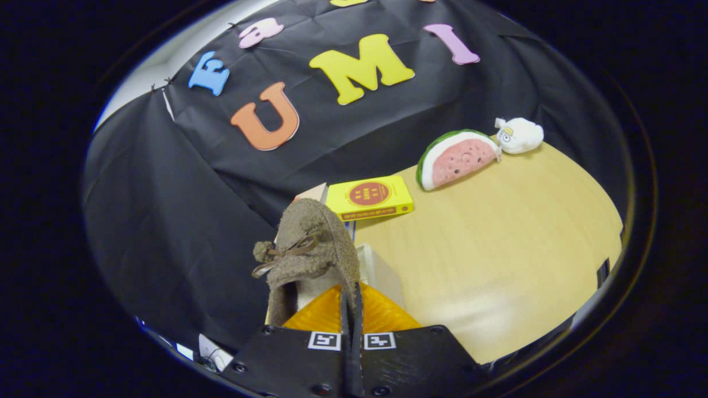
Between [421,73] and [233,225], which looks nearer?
[421,73]

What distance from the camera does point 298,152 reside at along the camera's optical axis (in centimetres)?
80.6

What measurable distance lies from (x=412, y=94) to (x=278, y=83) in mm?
579

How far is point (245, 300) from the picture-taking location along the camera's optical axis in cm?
73.6

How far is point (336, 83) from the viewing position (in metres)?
0.613

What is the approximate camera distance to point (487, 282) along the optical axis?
0.245m

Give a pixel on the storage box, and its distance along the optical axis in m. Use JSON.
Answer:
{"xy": [381, 273], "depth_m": 0.286}

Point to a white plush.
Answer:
[520,135]

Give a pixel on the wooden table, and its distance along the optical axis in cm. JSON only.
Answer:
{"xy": [503, 238], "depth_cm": 29.7}

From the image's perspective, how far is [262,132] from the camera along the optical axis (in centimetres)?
74.5

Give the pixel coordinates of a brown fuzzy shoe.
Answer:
(307, 244)

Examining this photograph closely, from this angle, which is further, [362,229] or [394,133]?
[394,133]

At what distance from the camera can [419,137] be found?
29.15 inches

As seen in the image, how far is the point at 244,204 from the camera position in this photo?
3.015ft

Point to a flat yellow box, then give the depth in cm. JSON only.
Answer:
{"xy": [370, 197], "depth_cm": 56.0}

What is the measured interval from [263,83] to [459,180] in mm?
931

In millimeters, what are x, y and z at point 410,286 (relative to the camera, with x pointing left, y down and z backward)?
(-118, 211, -338)

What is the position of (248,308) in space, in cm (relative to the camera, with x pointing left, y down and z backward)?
(59.9, 70.0, -72.5)

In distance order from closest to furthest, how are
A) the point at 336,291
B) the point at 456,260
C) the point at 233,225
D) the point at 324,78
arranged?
the point at 336,291 < the point at 456,260 < the point at 324,78 < the point at 233,225

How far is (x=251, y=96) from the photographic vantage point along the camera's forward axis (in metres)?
0.628

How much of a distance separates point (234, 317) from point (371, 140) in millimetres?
1268

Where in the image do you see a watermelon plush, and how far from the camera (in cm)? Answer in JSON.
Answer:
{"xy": [457, 158], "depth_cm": 47.8}

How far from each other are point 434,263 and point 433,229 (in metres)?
0.114
